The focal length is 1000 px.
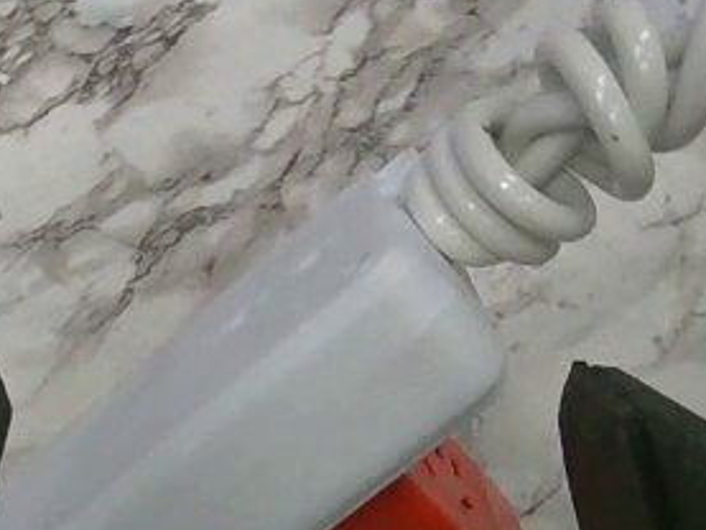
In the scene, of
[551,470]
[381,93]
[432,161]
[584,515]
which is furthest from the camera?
[381,93]

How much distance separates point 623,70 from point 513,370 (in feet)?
0.725

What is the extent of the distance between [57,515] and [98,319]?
0.651 ft

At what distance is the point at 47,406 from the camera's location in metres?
0.342

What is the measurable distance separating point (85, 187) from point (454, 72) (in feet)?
0.508

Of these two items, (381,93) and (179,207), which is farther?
(381,93)

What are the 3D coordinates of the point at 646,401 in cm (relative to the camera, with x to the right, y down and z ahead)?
(3.7, 1.7, 12.8)

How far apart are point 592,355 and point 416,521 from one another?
20.7cm

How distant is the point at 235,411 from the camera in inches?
6.11

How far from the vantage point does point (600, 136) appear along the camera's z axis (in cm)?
16.2

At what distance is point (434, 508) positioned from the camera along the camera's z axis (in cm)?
18.4

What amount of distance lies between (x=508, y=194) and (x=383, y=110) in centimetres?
23.7

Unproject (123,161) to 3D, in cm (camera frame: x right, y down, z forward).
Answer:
(-8.7, -3.9, 37.7)

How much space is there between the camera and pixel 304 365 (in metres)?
0.156

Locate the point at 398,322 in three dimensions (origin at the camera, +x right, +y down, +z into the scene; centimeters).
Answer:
(0.7, 0.9, 15.4)

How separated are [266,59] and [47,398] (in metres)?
0.158

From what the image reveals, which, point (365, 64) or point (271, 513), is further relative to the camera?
point (365, 64)

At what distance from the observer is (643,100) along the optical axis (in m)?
0.160

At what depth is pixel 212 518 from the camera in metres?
0.157

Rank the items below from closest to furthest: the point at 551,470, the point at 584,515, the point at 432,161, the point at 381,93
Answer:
1. the point at 584,515
2. the point at 432,161
3. the point at 551,470
4. the point at 381,93

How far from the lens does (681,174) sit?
40.8 cm

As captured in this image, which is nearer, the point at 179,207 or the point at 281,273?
the point at 281,273

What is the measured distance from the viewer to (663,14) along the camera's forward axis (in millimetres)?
435
